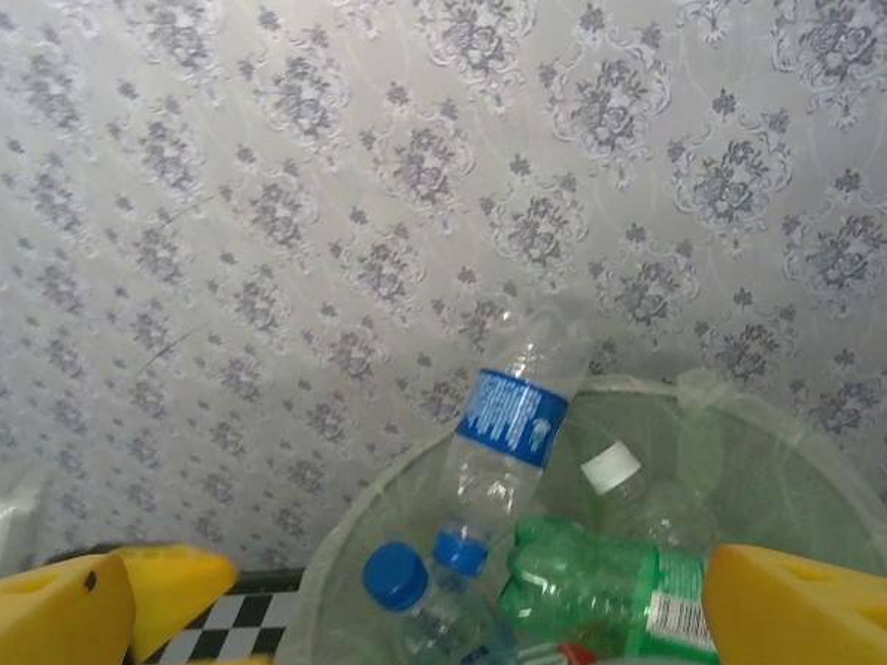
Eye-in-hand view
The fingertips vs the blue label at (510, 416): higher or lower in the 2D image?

Lower

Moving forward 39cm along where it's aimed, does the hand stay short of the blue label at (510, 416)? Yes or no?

No

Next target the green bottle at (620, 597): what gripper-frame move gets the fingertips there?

9.8cm right; 14.6cm down; 12.9cm forward

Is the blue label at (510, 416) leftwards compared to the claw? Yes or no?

No

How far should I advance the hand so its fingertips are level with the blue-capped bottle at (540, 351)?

22.4cm

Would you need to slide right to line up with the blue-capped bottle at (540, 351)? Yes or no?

Yes

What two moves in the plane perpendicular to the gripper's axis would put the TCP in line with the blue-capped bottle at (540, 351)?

7.1cm right; 6.2cm down

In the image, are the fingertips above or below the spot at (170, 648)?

Above

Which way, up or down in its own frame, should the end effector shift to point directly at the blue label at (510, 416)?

Down

